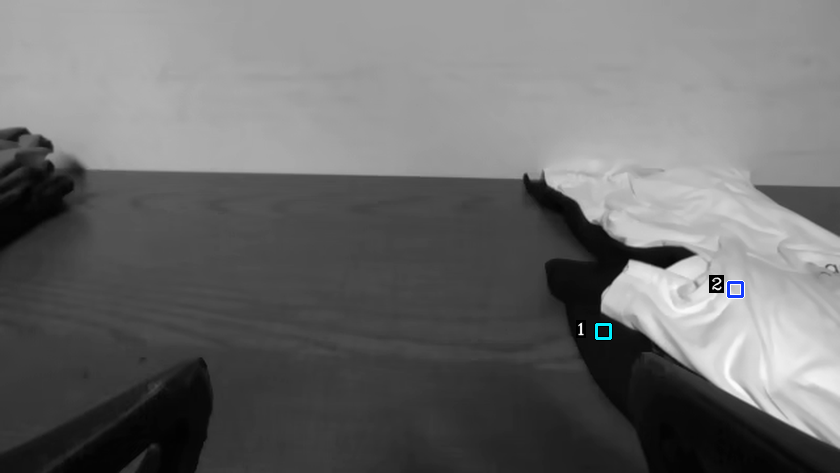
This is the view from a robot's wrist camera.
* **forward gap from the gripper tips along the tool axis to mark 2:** 8.0 inches
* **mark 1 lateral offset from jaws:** 5.8 inches to the right
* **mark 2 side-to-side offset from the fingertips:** 9.5 inches to the right
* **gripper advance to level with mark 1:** 8.0 inches
